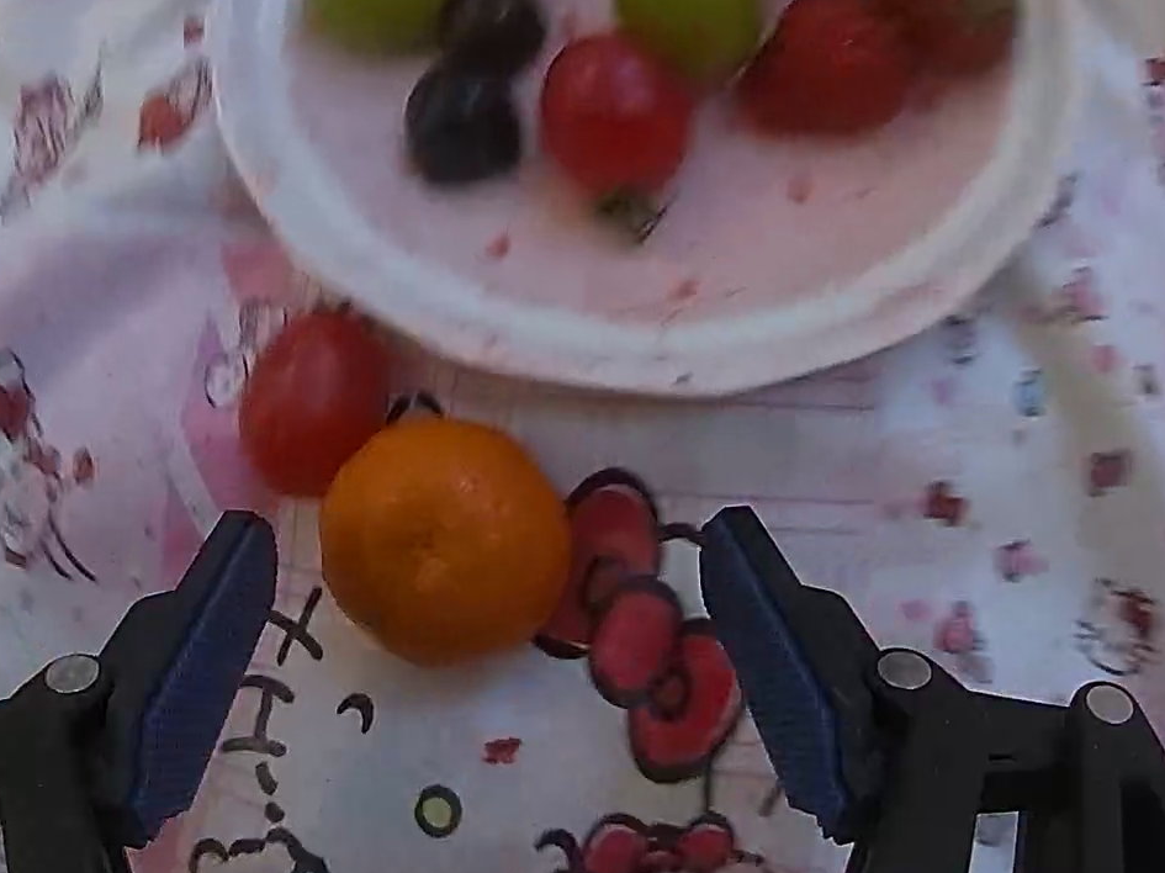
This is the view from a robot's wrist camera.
> From the loose round orange tangerine at 443,539, how far is the white fruit-filled plate at 644,321? (in inches) A rough figure will do. Format: JSON
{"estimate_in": 2}
> From the camera, how far is the white fruit-filled plate at 644,321? (in inches) A rough figure will do. Format: JSON
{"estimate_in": 5}
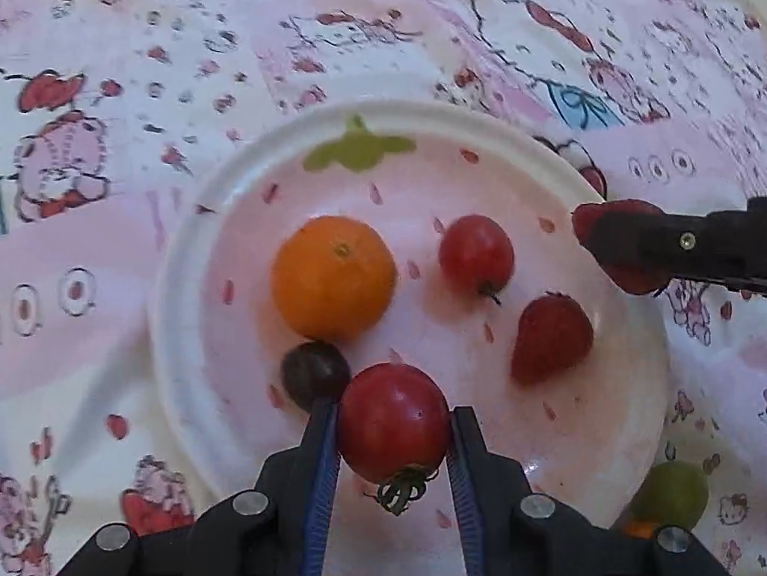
> From the white plate at 208,241, how far is the strawberry at 551,339? (in inches) A rough figure will do. Format: JSON
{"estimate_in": 5}
> From the camera, how far is the strawberry at 551,339? (in inches) A rough figure will do. Format: JSON
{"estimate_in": 7}
